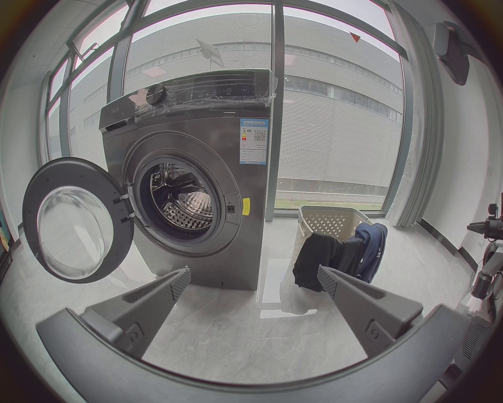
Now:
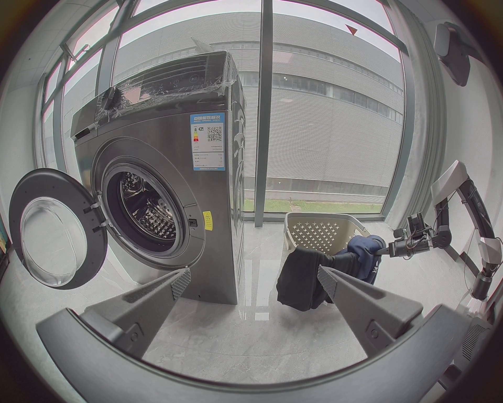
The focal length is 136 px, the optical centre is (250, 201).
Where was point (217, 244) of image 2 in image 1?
[251, 228]
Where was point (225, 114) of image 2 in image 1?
[269, 121]
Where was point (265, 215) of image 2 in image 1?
[275, 211]
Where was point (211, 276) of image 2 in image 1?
[238, 261]
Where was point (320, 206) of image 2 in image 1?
[324, 203]
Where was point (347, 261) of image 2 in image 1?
[354, 245]
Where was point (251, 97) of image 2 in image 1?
hidden
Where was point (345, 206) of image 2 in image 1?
[348, 203]
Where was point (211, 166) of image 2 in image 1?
[255, 160]
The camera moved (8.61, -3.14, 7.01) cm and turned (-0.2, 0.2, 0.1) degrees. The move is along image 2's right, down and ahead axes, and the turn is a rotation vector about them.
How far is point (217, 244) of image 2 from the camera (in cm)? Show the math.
Same point in image 1: (251, 228)
Lens distortion: small
Without the rotation = (251, 228) rotated by (0.2, -0.2, -0.1) degrees = (251, 228)
Shift in x = 251 − 217 = 34 px
Pixels from centre = 251 − 250 = 1 px
Depth = (focal length × move right − pixels from centre × move ahead) / shift = (136 × 8.61 − 1 × 7.01) / 34 = (1170.96 − 7.01) / 34 = 1163.95 / 34 = 34.2 cm
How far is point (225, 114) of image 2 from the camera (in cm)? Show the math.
Same point in image 1: (269, 121)
Lens distortion: too large to triangulate
Estimated depth ≈ 21.5 cm
